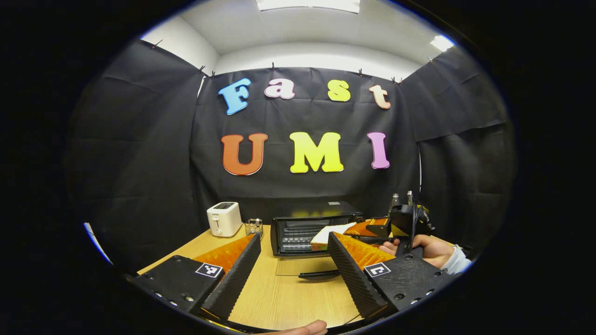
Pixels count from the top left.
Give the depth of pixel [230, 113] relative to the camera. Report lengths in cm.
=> approx. 84.9 cm
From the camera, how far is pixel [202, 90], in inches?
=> approx. 31.7 in
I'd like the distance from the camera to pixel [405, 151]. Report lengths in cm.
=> approx. 84.6 cm
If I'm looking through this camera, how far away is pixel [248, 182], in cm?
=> approx. 83.2 cm
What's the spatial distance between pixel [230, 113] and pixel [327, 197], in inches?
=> approx. 34.2 in
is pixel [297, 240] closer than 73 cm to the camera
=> yes
